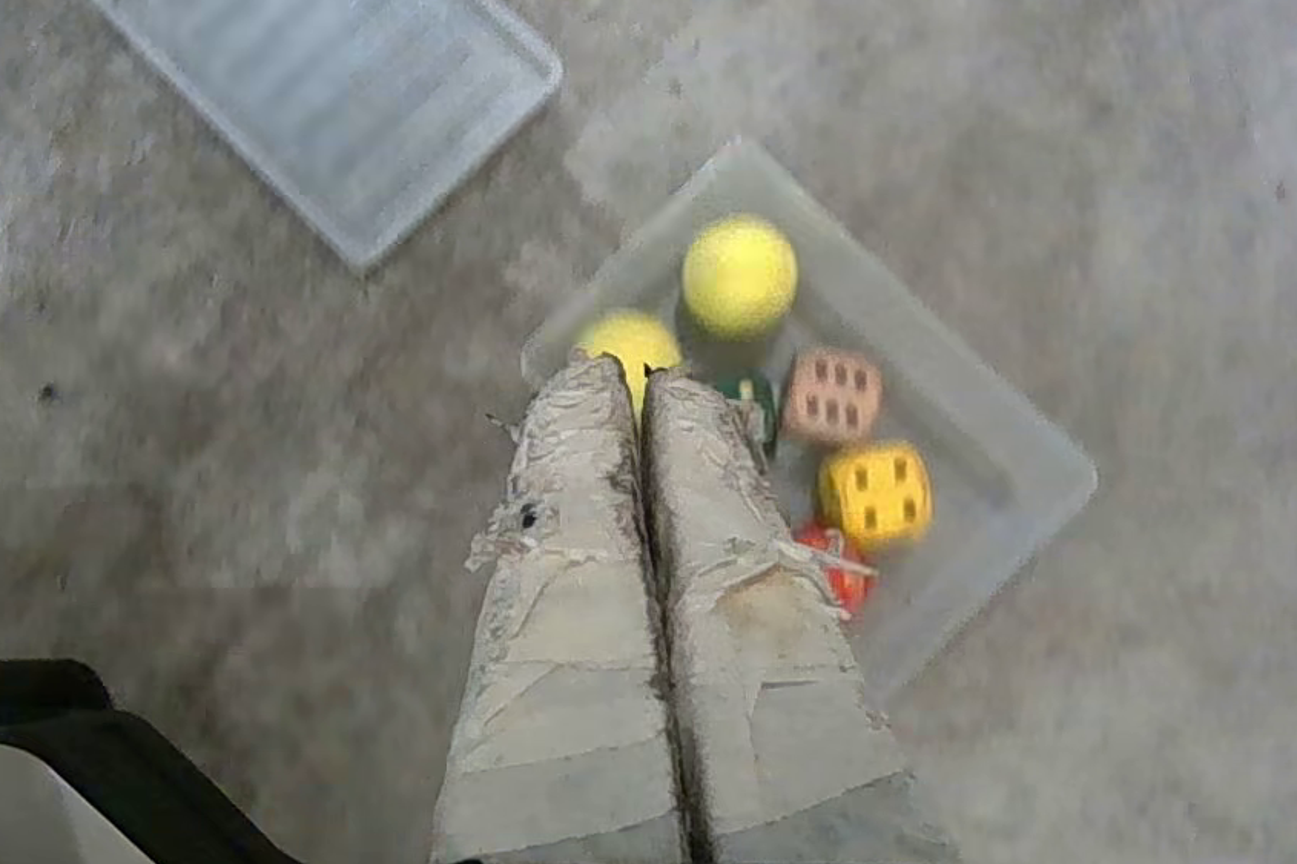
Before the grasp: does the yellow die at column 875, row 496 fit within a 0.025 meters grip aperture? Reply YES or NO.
NO

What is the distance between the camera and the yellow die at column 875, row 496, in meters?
Roughly 0.532 meters.

